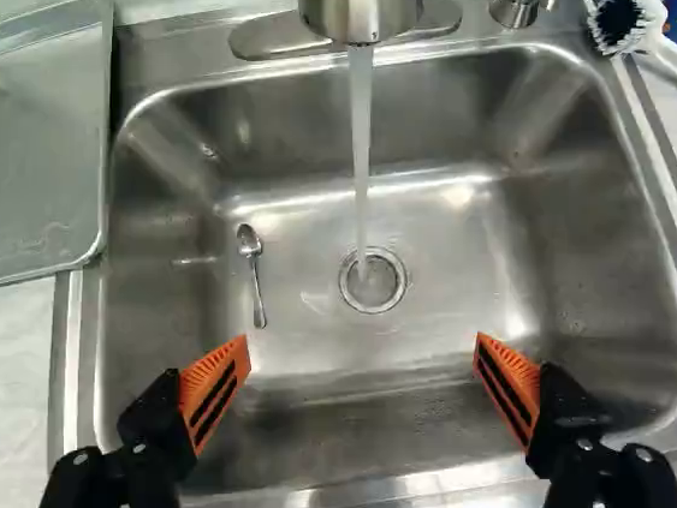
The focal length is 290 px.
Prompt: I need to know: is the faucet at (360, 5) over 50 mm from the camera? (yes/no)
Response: Yes.

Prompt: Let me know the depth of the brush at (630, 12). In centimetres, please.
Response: The depth is 26.8 cm.

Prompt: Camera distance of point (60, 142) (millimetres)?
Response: Maybe 331 mm.

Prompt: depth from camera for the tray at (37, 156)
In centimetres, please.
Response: About 33.1 cm from the camera.

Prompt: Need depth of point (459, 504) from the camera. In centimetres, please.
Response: It's roughly 21.2 cm from the lens.

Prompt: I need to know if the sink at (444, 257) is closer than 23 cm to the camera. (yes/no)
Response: No.

